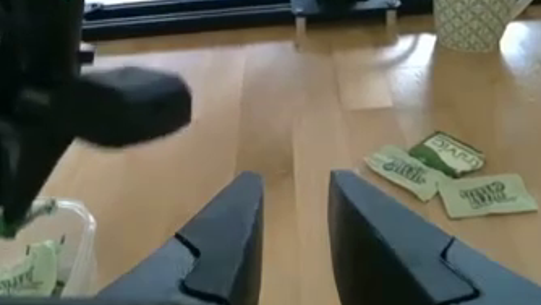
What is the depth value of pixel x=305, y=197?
40.4 centimetres

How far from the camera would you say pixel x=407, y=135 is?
45.3 centimetres

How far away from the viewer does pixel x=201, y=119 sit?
48.9 centimetres

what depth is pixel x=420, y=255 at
7.1 centimetres

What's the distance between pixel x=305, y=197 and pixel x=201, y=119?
14.0 centimetres

